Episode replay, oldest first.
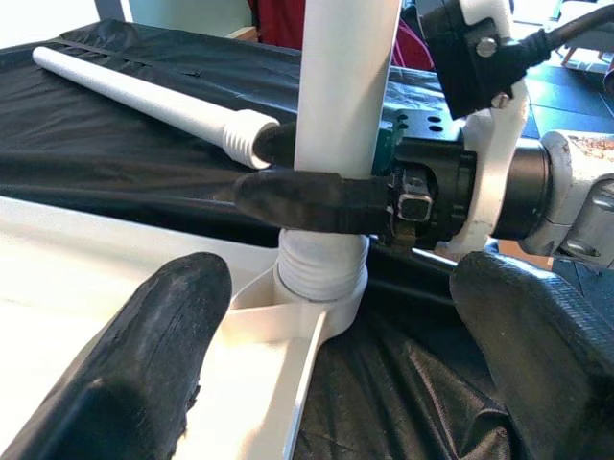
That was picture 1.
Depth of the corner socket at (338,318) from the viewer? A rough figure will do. 20 centimeters
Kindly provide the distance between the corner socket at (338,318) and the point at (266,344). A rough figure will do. 4 centimeters
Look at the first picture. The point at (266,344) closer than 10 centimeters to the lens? no
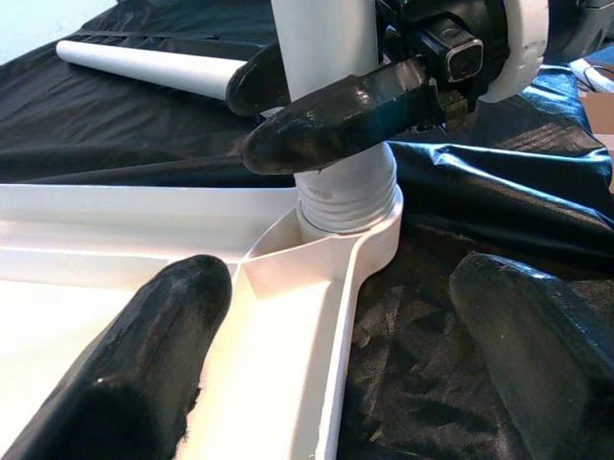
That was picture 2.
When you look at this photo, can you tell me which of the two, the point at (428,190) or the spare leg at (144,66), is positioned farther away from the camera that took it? the spare leg at (144,66)
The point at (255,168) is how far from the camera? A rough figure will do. 13 centimeters
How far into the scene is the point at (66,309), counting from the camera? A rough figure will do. 19 centimeters
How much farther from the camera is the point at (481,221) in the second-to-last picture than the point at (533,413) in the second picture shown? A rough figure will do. 8 centimeters
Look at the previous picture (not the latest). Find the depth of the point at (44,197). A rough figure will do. 26 centimeters
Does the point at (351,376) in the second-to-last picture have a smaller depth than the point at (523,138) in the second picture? yes
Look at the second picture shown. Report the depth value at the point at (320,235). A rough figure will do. 18 centimeters
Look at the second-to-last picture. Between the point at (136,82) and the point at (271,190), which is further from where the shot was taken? the point at (136,82)
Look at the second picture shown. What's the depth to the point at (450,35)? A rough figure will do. 12 centimeters
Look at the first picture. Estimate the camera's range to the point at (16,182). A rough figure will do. 27 centimeters
